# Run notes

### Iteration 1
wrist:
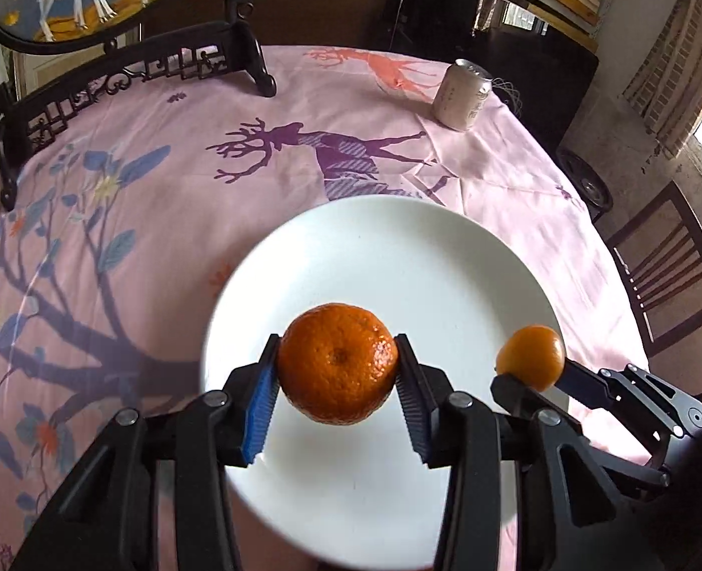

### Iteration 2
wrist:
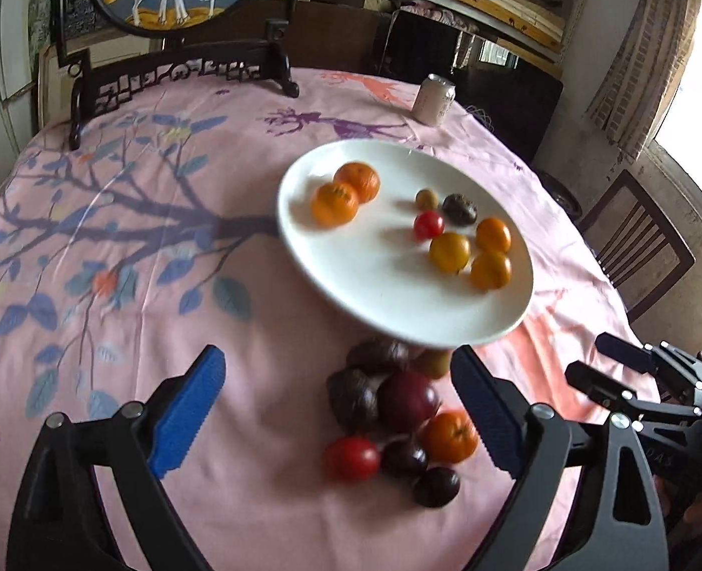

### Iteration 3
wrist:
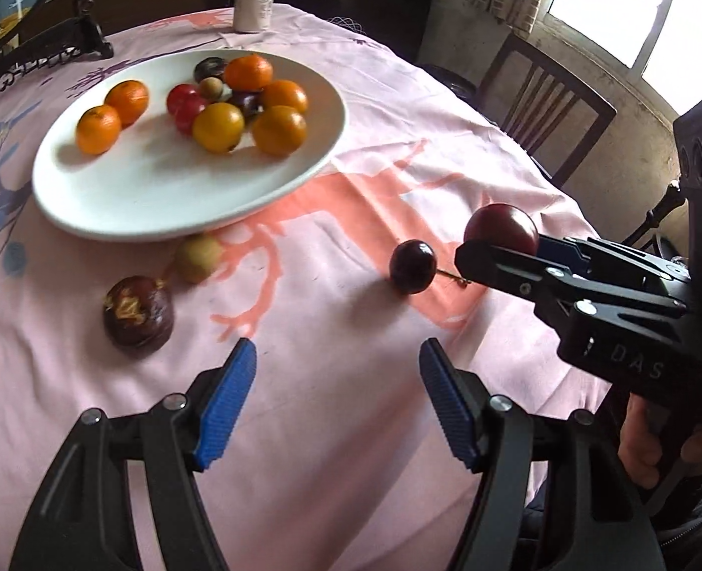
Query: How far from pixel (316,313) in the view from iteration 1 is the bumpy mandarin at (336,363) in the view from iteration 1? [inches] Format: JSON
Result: {"answer_in": 0.8}
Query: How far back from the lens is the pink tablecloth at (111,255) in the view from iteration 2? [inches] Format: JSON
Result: {"answer_in": 7.9}
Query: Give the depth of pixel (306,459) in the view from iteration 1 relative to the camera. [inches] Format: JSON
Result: {"answer_in": 6.3}
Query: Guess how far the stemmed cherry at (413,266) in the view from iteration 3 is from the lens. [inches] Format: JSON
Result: {"answer_in": 6.2}
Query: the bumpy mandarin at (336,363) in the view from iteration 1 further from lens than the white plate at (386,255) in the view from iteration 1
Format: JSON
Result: {"answer": false}
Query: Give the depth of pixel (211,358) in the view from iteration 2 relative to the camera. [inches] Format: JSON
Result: {"answer_in": 4.1}
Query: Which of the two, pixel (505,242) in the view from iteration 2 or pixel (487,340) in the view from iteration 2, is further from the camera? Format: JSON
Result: {"answer": "pixel (505,242) in the view from iteration 2"}
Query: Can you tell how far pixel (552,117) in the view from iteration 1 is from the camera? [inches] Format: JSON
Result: {"answer_in": 40.5}
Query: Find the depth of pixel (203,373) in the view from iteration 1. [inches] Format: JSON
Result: {"answer_in": 5.7}
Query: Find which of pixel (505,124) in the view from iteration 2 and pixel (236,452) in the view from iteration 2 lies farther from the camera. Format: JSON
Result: {"answer": "pixel (505,124) in the view from iteration 2"}
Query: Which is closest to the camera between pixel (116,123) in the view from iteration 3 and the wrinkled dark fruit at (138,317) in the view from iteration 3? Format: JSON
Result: {"answer": "wrinkled dark fruit at (138,317) in the view from iteration 3"}
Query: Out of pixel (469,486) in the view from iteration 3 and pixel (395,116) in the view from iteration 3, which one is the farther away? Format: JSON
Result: {"answer": "pixel (395,116) in the view from iteration 3"}
